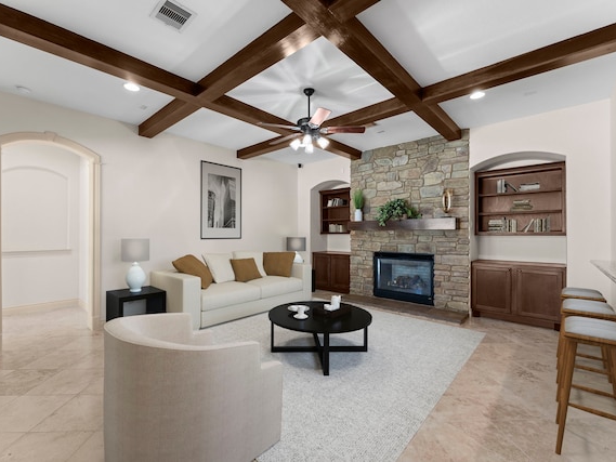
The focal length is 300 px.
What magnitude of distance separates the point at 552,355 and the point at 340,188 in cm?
468

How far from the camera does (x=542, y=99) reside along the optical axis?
145 inches

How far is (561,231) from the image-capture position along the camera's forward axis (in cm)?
437

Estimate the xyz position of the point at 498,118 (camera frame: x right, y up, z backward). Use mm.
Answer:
(2626, 1556, -4298)

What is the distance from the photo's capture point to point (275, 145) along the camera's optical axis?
4874 mm

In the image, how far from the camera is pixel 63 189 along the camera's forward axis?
4918mm

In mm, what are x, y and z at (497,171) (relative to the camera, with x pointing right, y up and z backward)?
(2950, 929, -4854)

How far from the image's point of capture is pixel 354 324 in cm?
293

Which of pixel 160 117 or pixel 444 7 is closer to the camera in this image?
pixel 444 7

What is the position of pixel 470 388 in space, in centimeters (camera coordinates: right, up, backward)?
(133, -130, -255)

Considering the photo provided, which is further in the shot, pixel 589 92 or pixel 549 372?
pixel 589 92

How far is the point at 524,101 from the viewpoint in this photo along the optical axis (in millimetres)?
3735

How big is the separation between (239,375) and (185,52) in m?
2.64

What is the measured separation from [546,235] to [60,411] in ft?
19.2

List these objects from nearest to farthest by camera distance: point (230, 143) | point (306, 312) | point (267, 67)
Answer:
point (267, 67) → point (306, 312) → point (230, 143)

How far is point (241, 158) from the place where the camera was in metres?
5.69

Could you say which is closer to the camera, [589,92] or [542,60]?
[542,60]

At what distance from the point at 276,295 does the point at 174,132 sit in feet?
9.95

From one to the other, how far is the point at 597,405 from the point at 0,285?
5601mm

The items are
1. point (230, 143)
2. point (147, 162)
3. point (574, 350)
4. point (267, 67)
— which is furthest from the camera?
point (230, 143)

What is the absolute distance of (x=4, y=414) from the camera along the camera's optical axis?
205 centimetres

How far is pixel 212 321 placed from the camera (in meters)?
4.04

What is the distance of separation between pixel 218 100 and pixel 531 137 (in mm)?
4105
